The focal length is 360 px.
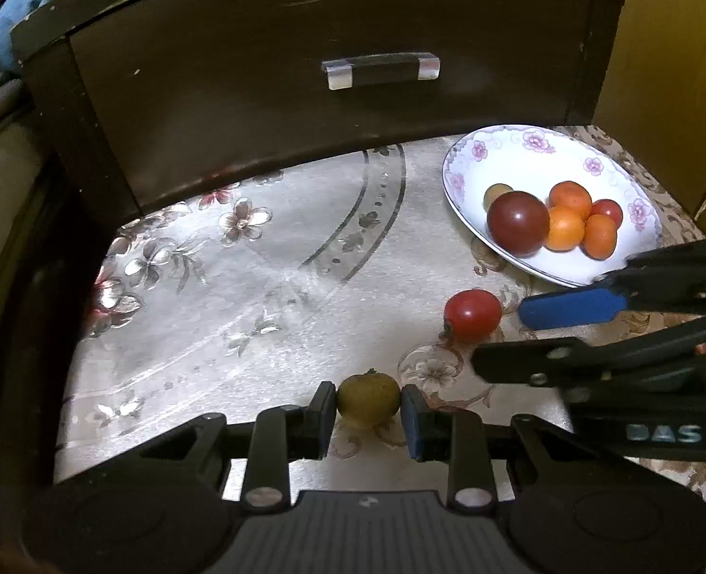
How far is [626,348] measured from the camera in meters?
0.084

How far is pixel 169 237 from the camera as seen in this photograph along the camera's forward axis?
0.260 m

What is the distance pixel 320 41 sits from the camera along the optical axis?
0.717 feet

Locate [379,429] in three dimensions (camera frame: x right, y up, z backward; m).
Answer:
(0.014, -0.073, -0.173)

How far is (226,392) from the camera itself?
18.7 cm

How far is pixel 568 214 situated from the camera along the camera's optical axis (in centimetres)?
20.6

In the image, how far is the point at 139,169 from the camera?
250 millimetres

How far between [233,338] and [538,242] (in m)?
0.200

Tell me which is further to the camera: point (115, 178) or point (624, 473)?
point (115, 178)

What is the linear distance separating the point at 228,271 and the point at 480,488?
0.719 feet

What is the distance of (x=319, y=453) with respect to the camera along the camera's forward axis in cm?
10.2

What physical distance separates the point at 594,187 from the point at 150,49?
14.67 inches

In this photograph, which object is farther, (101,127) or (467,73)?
(467,73)

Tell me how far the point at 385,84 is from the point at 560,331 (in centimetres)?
23.0

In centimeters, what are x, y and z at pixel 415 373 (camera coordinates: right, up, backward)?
(3.5, -4.8, -19.1)

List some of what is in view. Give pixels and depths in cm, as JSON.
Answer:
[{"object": "small green fruit", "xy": [367, 398], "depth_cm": 14.1}]

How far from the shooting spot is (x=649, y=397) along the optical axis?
68mm

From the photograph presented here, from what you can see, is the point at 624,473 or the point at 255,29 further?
the point at 255,29
